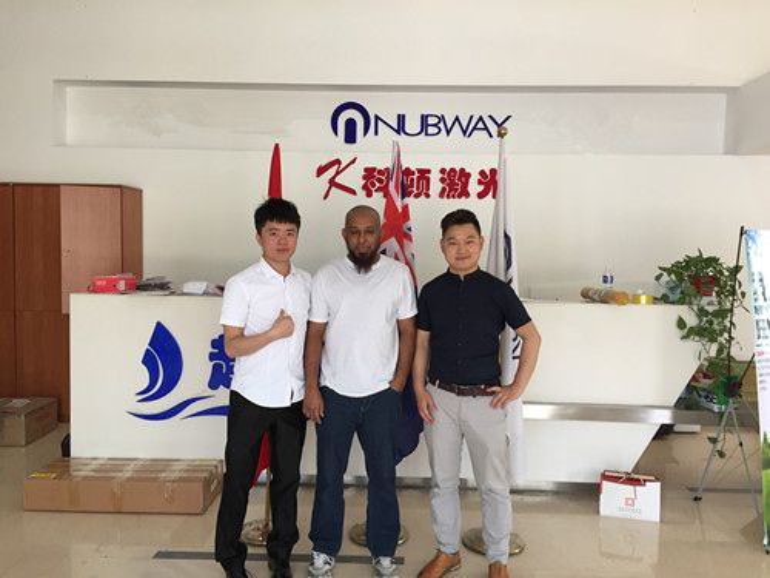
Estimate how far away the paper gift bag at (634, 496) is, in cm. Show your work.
Opposite edges: (599, 496), (661, 496)
Physical size ~ 36.4 cm
Size in the image = 661 - 599 = 62 px
Focal length ~ 640 px
Depth = focal length * physical size / size in the image = 640 * 36.4 / 62 = 375.7 cm
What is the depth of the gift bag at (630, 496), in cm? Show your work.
Opposite edges: (599, 496), (660, 496)
Physical size ~ 36.3 cm
Size in the image = 660 - 599 = 61 px
Depth = focal length * physical size / size in the image = 640 * 36.3 / 61 = 380.9 cm
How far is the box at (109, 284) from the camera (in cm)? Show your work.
Opposite edges: (89, 287), (135, 283)
Physical size ~ 31.3 cm
Size in the image = sqrt((135 - 89)**2 + (287 - 283)**2) = 46 px
Depth = focal length * physical size / size in the image = 640 * 31.3 / 46 = 435.5 cm
